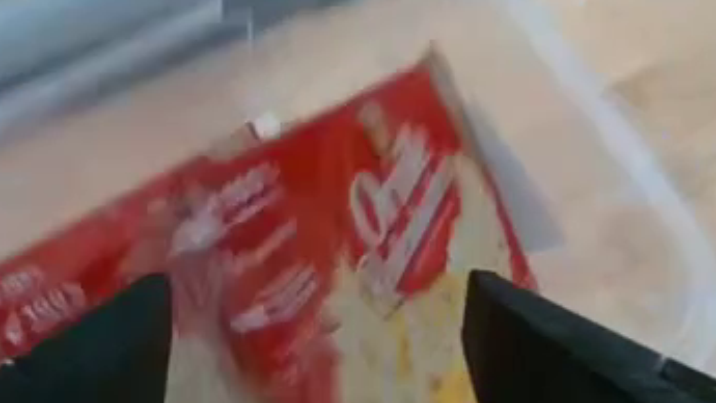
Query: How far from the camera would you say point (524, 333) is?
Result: about 9 centimeters
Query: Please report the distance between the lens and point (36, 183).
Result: about 30 centimeters
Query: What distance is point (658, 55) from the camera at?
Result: about 42 centimeters
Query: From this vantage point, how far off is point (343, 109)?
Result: about 23 centimeters
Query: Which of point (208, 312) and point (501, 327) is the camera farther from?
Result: point (208, 312)
